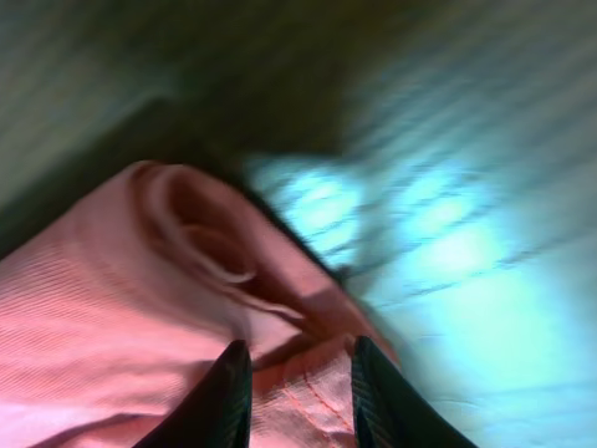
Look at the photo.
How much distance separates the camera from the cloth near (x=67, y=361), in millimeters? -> 116 millimeters
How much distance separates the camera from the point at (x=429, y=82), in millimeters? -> 72 millimeters
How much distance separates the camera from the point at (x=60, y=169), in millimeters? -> 89 millimeters
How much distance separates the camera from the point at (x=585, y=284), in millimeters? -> 98 millimeters
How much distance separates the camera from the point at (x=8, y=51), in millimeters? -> 74 millimeters
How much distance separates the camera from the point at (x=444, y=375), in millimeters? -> 124 millimeters
